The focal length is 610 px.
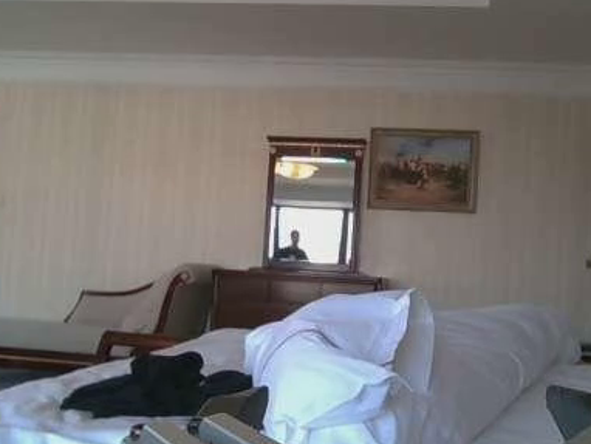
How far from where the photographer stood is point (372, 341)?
3.315 ft

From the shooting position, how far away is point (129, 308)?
15.205ft

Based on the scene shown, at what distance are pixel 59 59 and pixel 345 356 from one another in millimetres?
4821

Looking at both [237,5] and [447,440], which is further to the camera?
[237,5]

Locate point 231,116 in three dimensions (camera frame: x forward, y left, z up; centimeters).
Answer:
(473.7, 46.7, 78.4)

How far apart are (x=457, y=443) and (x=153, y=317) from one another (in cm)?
320.9

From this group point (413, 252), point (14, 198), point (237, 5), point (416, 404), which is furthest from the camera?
point (14, 198)

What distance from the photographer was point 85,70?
5019mm

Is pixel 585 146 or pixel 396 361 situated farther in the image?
pixel 585 146

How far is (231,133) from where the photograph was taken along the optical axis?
4.726 m

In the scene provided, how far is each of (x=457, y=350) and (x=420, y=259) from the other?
306.8 centimetres

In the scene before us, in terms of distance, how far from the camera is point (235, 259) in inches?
182.03

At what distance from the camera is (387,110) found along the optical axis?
448.7cm

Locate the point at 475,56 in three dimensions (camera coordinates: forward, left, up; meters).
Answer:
(4.214, -1.262, 1.160)

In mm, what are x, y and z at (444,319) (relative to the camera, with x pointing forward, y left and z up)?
(1543, -388, -253)

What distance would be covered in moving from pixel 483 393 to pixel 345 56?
3609mm

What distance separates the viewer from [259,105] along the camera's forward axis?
4700 mm

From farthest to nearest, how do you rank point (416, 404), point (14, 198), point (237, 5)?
point (14, 198) → point (237, 5) → point (416, 404)

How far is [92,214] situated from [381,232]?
2.222m

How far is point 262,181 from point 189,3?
1.337 meters

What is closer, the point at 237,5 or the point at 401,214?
the point at 237,5

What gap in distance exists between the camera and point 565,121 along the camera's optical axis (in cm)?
420.2

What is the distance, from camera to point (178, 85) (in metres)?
4.848
